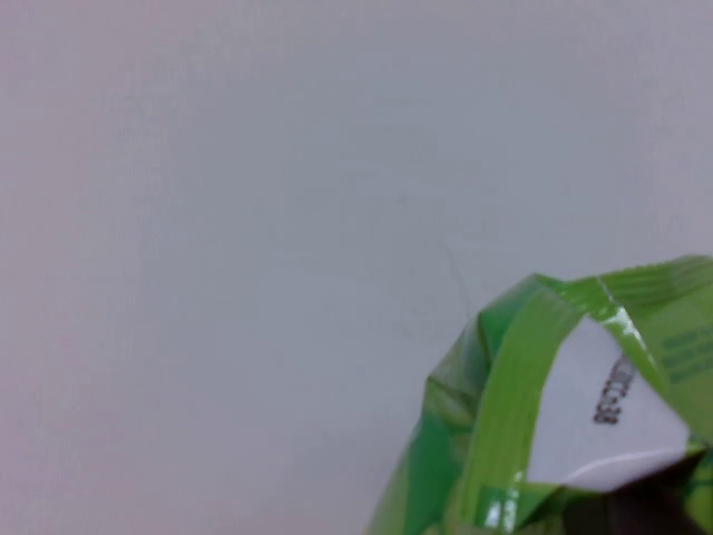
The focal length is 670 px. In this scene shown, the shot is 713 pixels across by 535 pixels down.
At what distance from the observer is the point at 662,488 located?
90 millimetres

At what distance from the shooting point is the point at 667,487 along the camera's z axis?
0.090 metres

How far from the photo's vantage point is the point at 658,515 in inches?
3.34

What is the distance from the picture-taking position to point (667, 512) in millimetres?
85

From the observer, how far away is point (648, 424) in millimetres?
92

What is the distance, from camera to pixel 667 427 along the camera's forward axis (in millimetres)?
92
